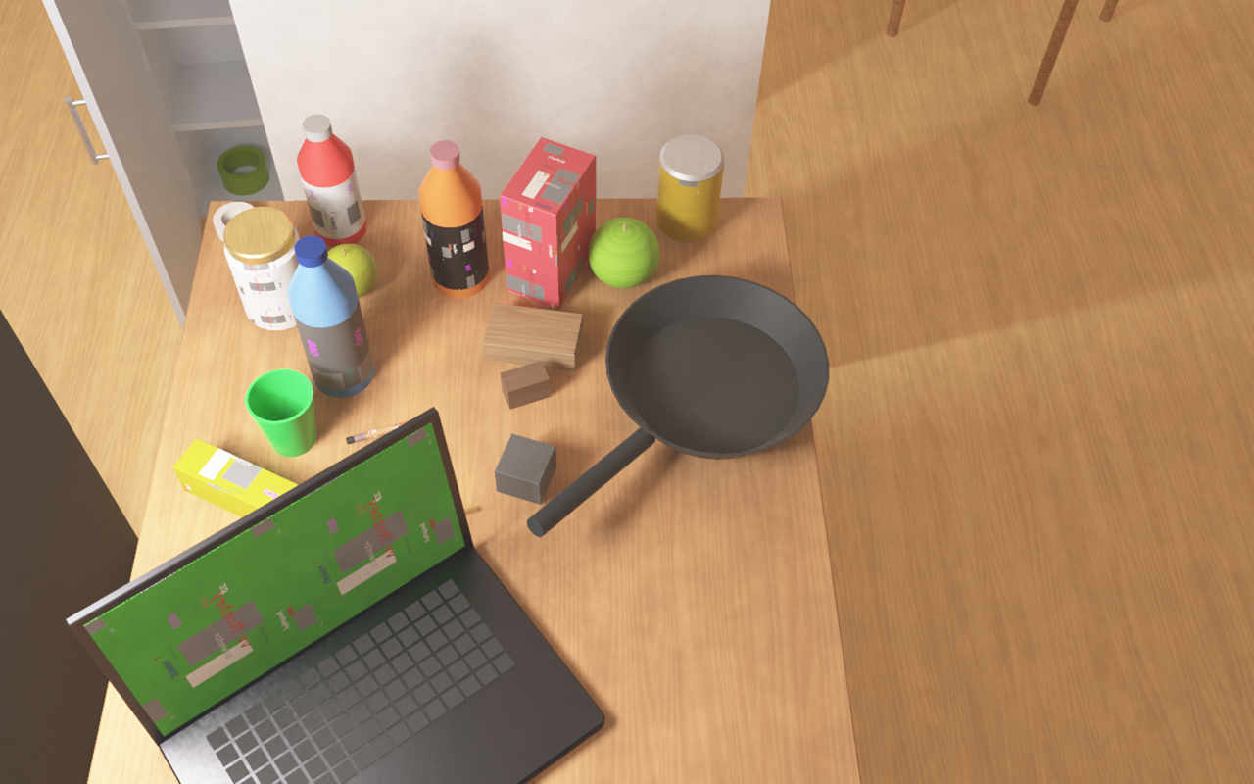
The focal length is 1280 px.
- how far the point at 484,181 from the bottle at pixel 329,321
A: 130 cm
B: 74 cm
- B
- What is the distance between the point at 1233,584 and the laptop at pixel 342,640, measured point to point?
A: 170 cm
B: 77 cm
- A
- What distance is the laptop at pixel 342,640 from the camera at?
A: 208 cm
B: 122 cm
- B
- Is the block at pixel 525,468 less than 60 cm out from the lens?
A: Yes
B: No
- B
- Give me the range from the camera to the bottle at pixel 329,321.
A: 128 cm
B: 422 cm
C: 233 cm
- A
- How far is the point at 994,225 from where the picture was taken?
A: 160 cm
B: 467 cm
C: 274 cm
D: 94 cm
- C
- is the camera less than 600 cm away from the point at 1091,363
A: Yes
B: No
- A
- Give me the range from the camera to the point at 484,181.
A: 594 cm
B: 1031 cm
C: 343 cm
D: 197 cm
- D
